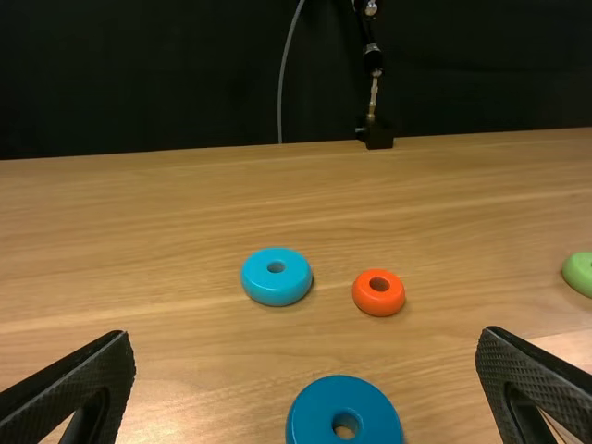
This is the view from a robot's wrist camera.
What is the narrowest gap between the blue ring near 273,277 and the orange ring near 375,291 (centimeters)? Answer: Approximately 3.4 centimeters
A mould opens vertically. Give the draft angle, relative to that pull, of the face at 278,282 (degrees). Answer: Approximately 85 deg
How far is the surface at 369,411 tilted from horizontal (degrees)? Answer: Approximately 3 deg
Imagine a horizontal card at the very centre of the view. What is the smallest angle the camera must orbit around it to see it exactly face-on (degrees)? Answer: Approximately 57 deg
